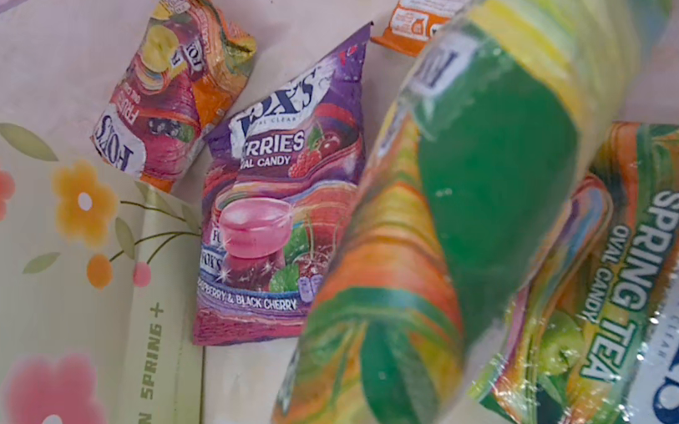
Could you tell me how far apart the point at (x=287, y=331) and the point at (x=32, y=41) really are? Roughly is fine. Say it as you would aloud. Forty-eight centimetres
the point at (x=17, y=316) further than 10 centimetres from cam Yes
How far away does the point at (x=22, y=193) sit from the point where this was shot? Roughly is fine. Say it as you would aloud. Twenty-four centimetres
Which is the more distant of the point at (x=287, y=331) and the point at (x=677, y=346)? The point at (x=287, y=331)
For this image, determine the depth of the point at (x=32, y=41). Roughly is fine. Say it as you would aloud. Fifty-eight centimetres
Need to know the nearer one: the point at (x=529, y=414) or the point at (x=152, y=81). The point at (x=529, y=414)
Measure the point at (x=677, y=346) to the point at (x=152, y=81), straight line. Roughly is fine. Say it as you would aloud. Thirty-two centimetres
